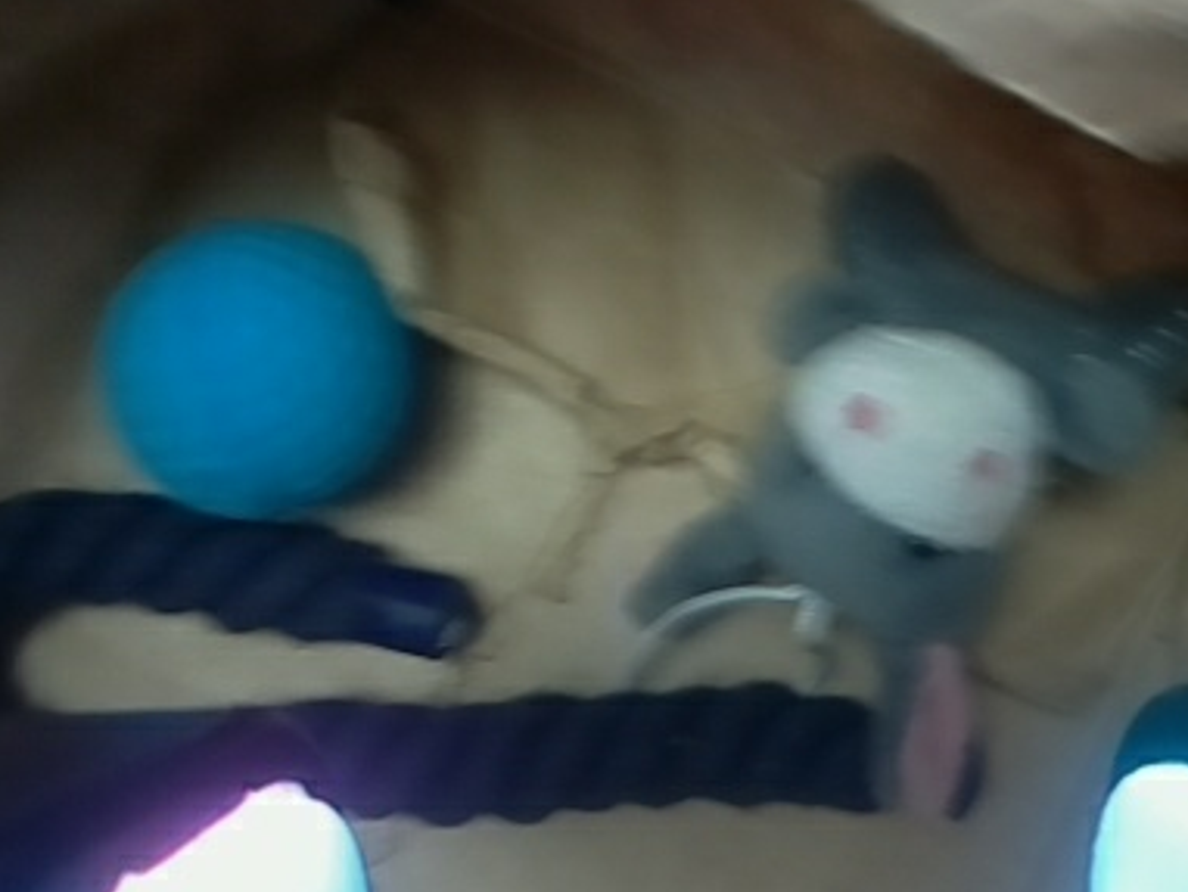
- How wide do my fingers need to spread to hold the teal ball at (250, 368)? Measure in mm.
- My estimate is 40mm.
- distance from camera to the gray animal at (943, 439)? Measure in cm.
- 11.8cm from the camera.
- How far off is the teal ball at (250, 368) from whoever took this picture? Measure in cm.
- It's 13.3cm away.
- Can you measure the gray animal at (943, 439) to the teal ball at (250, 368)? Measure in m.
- roughly 0.088m
